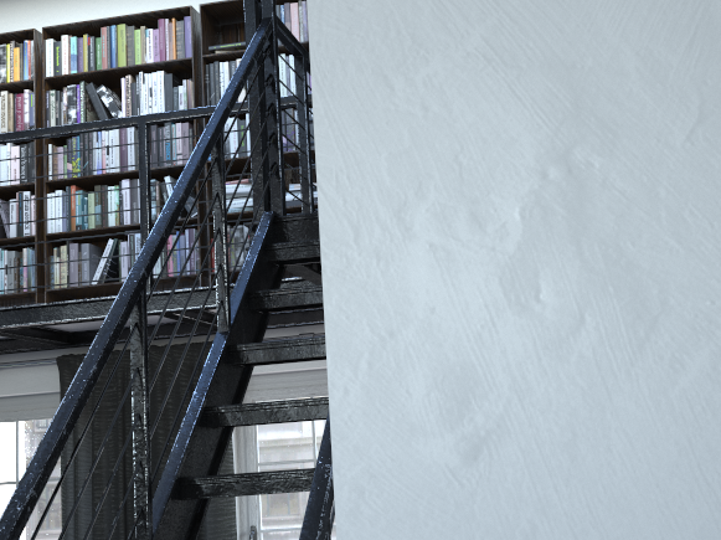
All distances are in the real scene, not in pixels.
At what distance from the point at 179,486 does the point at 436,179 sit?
6.34 ft

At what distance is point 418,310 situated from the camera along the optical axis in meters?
0.91

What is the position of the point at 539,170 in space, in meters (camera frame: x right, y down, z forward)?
(0.15, -0.08, 0.90)

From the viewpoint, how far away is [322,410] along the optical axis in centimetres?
283

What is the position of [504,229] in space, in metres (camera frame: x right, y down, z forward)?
(0.12, -0.03, 0.90)

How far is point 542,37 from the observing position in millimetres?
914

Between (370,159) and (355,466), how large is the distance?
26cm

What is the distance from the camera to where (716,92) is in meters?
0.87

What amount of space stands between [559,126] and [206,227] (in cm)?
497

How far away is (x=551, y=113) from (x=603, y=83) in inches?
1.9

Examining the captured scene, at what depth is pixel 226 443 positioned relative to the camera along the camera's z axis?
9.76ft

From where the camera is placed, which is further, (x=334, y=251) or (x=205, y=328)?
(x=205, y=328)

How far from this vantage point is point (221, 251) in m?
3.12

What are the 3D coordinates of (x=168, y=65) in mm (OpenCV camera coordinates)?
(-1016, -1087, 5905)

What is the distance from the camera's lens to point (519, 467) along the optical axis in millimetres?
866

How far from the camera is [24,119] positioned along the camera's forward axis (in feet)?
19.8

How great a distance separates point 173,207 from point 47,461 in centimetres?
88

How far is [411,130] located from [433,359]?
194mm

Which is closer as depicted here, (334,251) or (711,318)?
(711,318)

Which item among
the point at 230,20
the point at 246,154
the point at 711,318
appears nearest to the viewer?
the point at 711,318

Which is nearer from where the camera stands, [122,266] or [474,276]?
[474,276]

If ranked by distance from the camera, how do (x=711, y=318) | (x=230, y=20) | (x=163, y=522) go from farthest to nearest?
(x=230, y=20), (x=163, y=522), (x=711, y=318)

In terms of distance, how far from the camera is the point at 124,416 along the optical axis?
5825 millimetres
